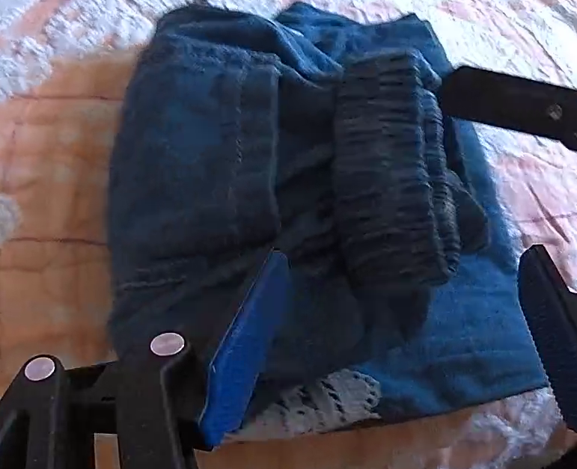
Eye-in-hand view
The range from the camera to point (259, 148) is 0.161 meters.
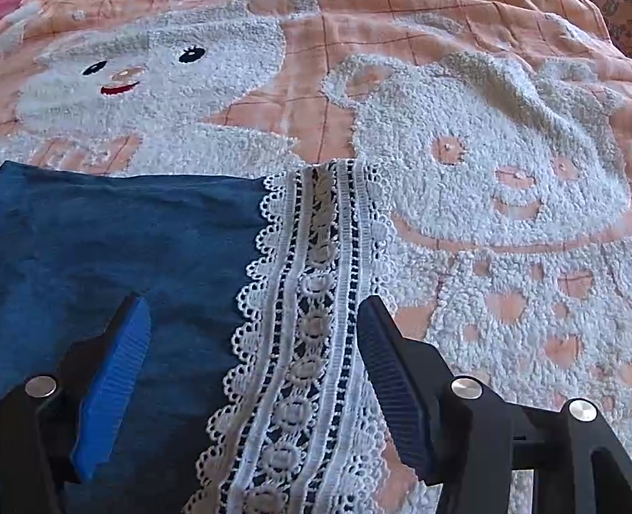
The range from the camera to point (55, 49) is 0.433 meters.
